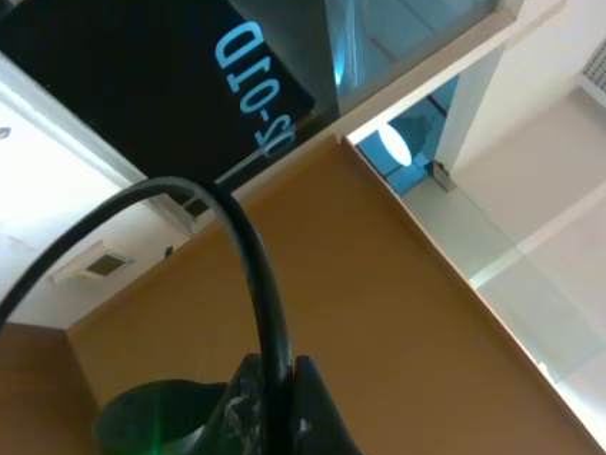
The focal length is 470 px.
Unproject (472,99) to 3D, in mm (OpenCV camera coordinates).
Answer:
(570, -433, 1572)

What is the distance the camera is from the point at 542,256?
2117 millimetres

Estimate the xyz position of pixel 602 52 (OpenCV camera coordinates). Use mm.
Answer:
(1189, -697, 1853)

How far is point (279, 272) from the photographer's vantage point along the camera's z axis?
1.028 metres

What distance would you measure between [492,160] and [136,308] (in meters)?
1.803

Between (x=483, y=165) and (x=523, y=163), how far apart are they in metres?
0.182

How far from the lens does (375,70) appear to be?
1.063m

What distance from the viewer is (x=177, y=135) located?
83.4cm

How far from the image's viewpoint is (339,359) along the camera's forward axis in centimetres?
94.5

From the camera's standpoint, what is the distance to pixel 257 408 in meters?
0.071

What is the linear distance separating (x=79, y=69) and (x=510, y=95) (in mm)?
1518

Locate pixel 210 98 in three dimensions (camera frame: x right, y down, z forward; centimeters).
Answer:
(-16.4, -23.0, 81.2)

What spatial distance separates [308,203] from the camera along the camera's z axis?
3.491 ft

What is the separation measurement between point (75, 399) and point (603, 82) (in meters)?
2.217

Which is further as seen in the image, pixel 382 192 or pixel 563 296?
pixel 563 296

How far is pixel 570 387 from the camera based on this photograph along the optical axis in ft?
6.469

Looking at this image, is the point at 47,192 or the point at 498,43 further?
the point at 498,43

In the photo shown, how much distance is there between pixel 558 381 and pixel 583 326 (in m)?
0.260

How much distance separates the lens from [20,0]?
49.5 centimetres

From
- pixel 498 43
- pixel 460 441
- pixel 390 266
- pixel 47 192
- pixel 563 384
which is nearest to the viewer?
pixel 47 192

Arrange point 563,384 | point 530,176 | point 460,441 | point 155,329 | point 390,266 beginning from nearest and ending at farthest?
point 460,441
point 390,266
point 155,329
point 563,384
point 530,176

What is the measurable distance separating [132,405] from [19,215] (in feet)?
1.886

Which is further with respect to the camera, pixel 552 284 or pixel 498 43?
pixel 552 284
